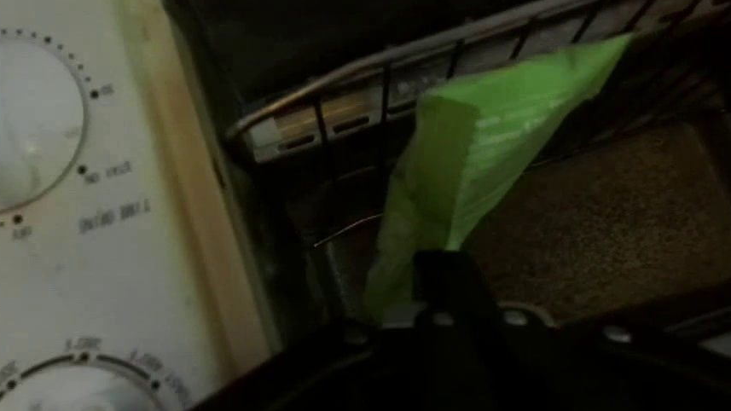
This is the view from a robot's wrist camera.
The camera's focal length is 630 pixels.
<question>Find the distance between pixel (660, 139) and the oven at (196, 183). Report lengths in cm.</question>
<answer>My estimate is 31.9 centimetres.</answer>
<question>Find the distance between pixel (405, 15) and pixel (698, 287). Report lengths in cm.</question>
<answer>My estimate is 24.1 centimetres.</answer>
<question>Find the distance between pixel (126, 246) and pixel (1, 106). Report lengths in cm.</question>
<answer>My estimate is 3.8 centimetres.</answer>
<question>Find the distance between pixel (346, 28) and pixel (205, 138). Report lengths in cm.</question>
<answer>My estimate is 10.4 centimetres.</answer>
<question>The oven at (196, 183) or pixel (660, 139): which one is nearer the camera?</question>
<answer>The oven at (196, 183), I think.</answer>
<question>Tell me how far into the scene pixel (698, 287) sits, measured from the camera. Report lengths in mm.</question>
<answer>I'd say 358 millimetres.</answer>
